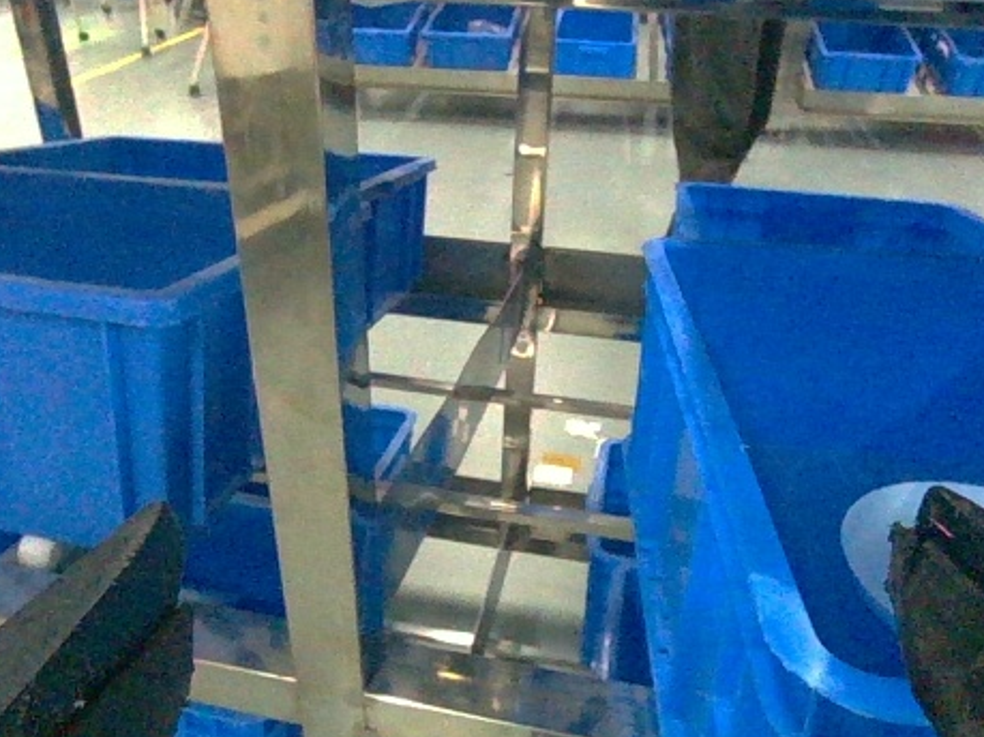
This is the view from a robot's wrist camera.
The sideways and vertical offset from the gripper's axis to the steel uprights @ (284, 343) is 8.1 centimeters left and 10.6 centimeters down.
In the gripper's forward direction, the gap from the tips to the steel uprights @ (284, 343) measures 22.0 centimeters.
